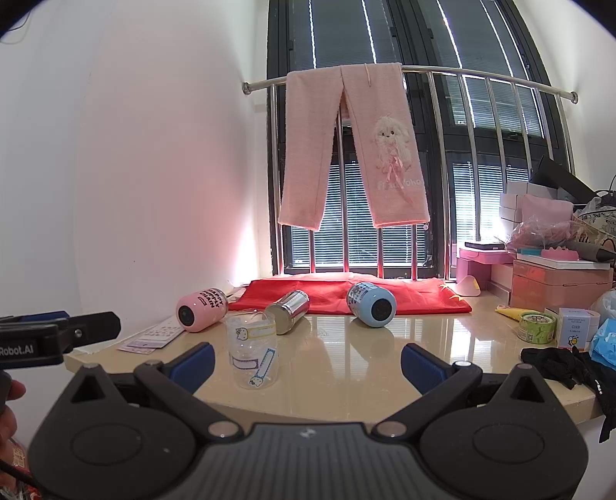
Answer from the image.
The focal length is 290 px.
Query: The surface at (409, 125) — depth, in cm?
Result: 88.0 cm.
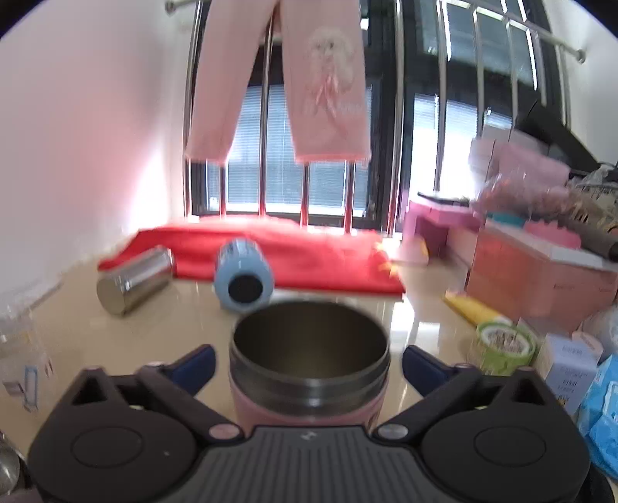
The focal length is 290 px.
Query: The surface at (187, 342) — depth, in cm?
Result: 31.6 cm.
